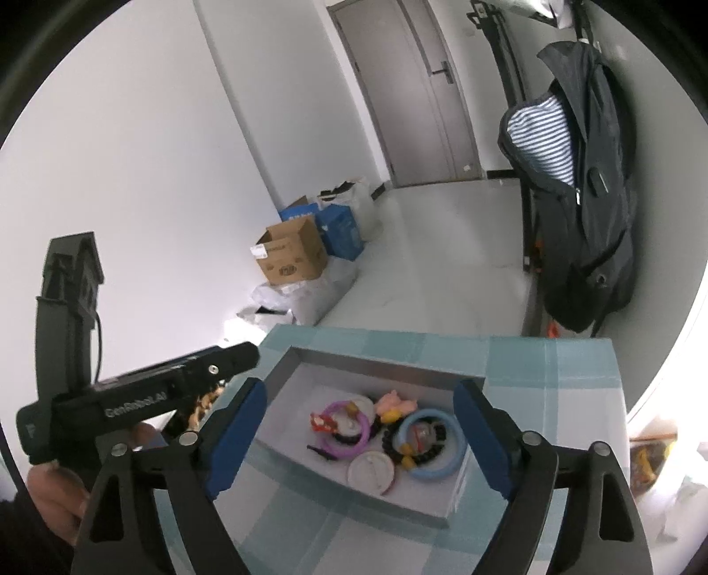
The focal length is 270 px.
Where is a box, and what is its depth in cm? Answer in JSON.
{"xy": [291, 252], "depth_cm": 107.8}
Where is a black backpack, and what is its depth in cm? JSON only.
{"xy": [586, 220], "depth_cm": 26.8}
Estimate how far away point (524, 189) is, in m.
0.756
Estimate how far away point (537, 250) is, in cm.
90.5
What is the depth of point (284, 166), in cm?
133.6
